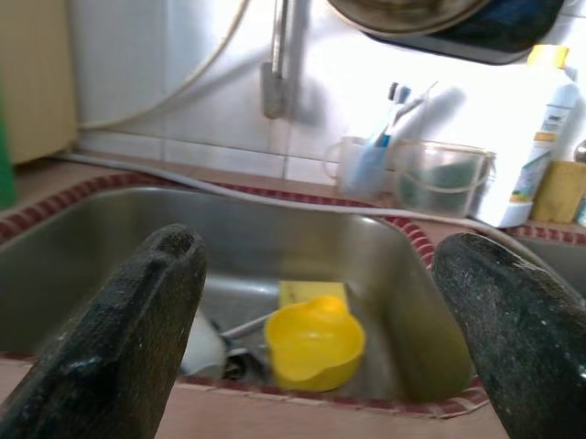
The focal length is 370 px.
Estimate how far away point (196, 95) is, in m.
0.529
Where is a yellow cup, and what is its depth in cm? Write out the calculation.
Position in the image: (313, 343)
Opposite edges: (269, 359), (364, 332)
Span in the image = sqrt((364 - 269)**2 + (359 - 332)**2) = 99 px
Real span ~ 10.6 cm
Depth = focal length * real span / span in the image = 370 * 10.6 / 99 = 39.6 cm
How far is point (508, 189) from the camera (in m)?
0.468
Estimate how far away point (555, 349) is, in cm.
6.1
